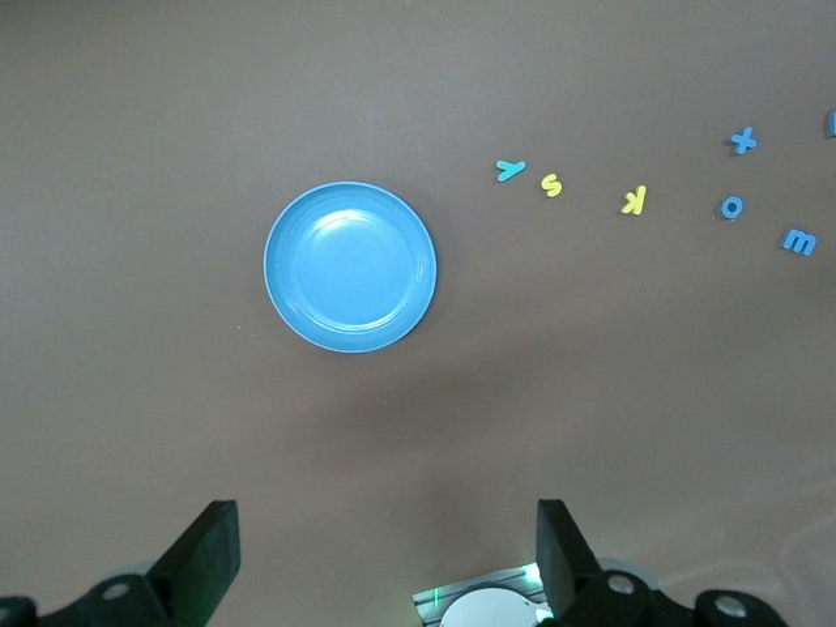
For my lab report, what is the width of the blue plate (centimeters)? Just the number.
19.8
